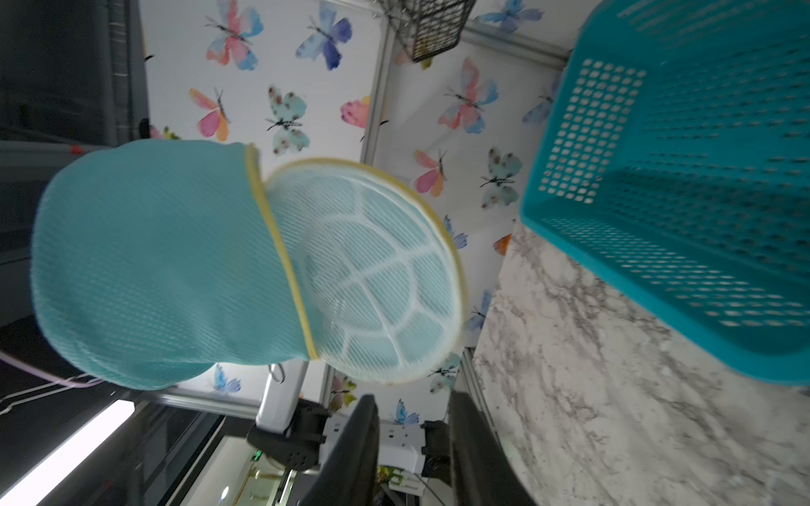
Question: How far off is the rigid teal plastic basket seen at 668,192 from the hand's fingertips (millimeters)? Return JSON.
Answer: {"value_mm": 382}

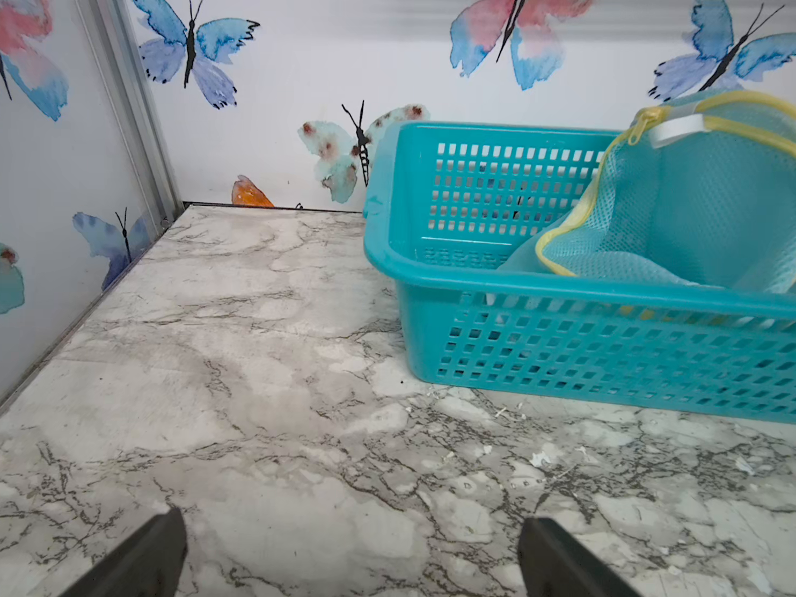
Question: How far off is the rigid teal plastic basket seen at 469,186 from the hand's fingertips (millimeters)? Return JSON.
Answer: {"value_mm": 347}

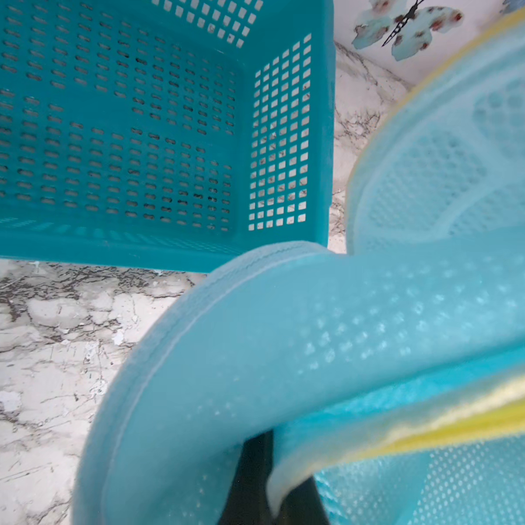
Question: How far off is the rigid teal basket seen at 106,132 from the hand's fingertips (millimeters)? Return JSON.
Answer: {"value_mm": 273}

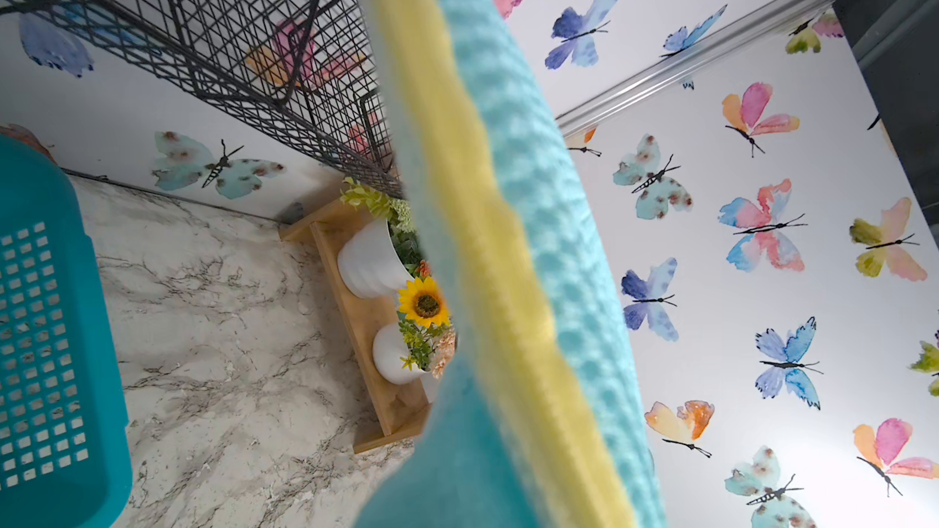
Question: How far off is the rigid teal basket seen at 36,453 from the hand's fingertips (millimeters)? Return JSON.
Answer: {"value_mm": 350}

